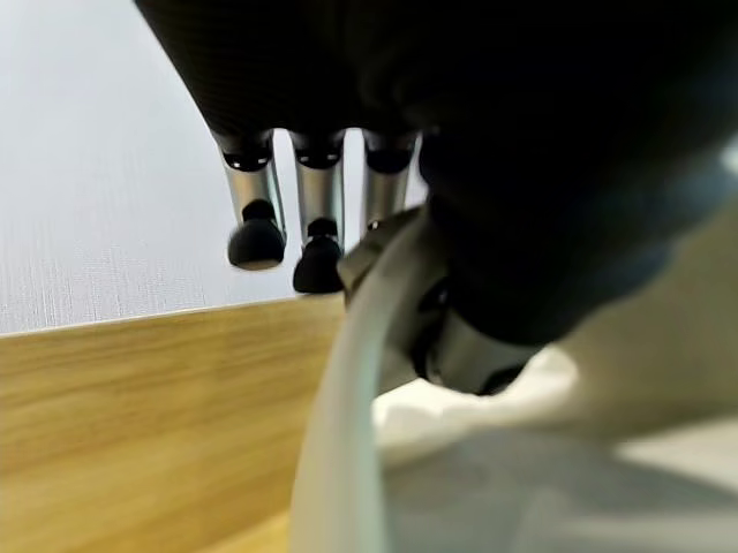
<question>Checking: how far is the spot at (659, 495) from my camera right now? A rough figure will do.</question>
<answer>10 cm</answer>
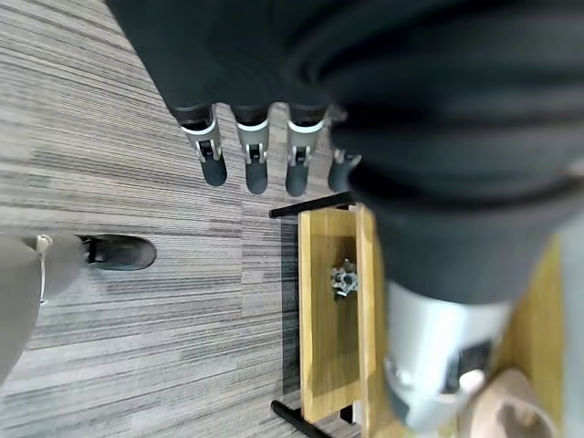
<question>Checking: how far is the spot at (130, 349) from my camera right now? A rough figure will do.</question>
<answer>57 cm</answer>
